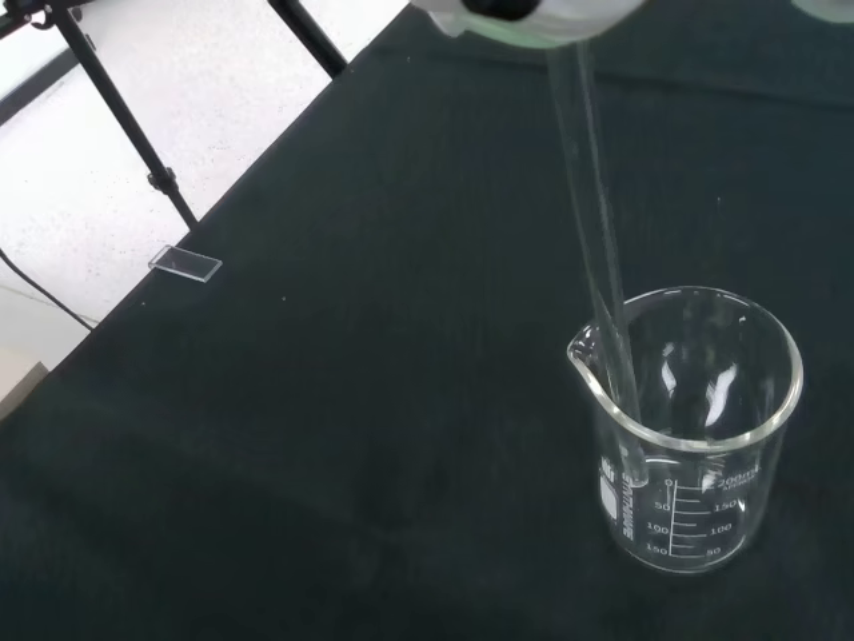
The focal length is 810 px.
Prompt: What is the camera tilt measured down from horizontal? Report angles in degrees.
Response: 47

